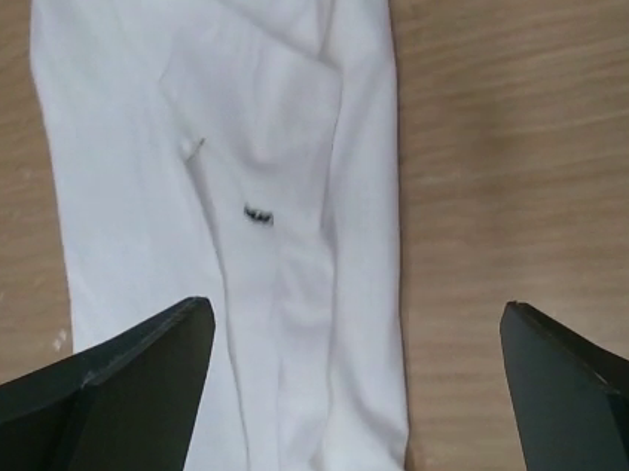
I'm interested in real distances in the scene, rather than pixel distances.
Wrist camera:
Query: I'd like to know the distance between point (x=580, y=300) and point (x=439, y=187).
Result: 8.3 cm
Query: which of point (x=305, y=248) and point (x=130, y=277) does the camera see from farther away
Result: point (x=130, y=277)
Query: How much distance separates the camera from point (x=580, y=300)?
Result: 25.4 cm
